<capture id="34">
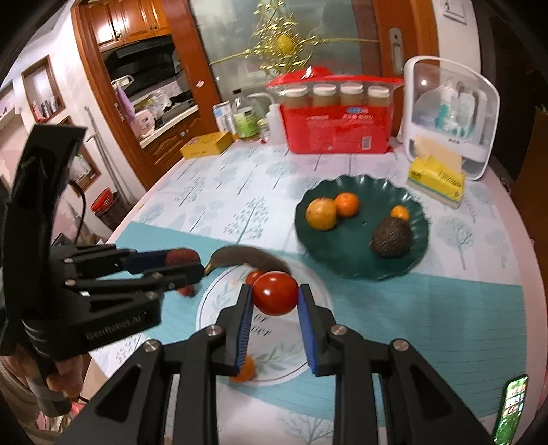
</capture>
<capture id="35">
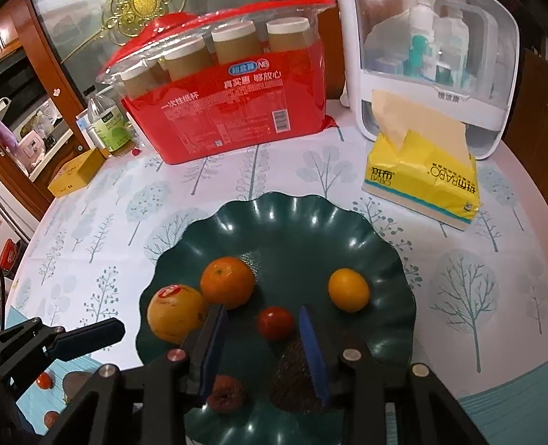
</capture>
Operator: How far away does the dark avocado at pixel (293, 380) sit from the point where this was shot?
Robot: Looks like 11.6 cm.
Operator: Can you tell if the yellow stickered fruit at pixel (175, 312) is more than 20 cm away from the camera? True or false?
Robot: False
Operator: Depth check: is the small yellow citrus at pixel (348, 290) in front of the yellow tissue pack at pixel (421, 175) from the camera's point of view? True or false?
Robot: True
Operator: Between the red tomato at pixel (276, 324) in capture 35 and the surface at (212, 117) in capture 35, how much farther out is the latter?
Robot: The gap is 14.2 cm.
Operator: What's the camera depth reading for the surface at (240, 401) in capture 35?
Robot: I'd say 13.4 cm.
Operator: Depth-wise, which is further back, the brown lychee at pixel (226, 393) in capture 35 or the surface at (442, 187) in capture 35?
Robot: The surface at (442, 187) in capture 35, by depth.
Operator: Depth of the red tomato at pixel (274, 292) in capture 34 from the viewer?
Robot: 11.2 cm.
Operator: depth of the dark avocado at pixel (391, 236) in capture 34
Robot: Estimated at 26.1 cm.
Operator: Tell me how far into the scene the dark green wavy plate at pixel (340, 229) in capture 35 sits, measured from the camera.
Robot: The dark green wavy plate at pixel (340, 229) in capture 35 sits about 21.6 cm away.
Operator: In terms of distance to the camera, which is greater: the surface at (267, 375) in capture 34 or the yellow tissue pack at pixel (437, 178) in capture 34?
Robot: The yellow tissue pack at pixel (437, 178) in capture 34, I'd say.
